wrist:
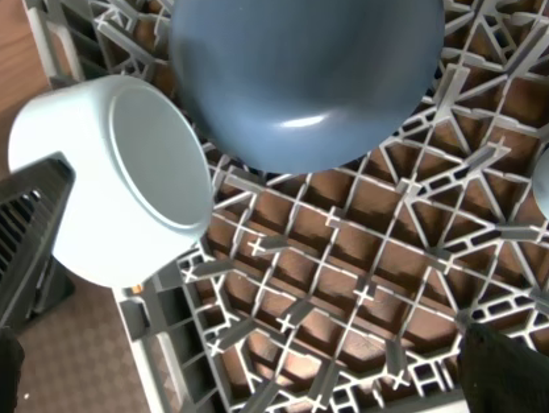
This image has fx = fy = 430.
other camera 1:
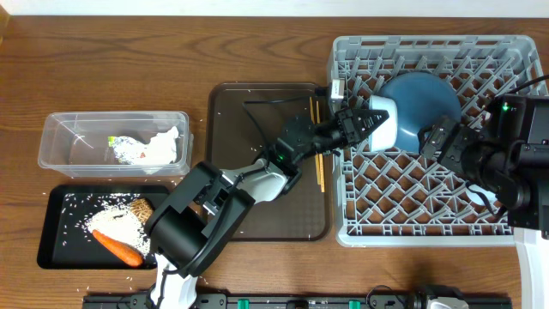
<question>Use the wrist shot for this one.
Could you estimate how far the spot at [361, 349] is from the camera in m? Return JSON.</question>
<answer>{"answer_m": 0.353}</answer>
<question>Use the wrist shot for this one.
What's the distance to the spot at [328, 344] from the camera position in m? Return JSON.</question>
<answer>{"answer_m": 0.361}</answer>
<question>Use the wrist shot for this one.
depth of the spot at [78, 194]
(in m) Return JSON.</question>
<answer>{"answer_m": 0.191}</answer>
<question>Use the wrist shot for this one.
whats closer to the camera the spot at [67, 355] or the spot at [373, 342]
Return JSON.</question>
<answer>{"answer": "spot at [373, 342]"}</answer>
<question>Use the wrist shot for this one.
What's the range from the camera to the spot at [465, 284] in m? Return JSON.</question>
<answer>{"answer_m": 0.334}</answer>
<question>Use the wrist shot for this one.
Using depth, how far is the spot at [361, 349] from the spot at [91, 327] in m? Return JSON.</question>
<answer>{"answer_m": 0.261}</answer>
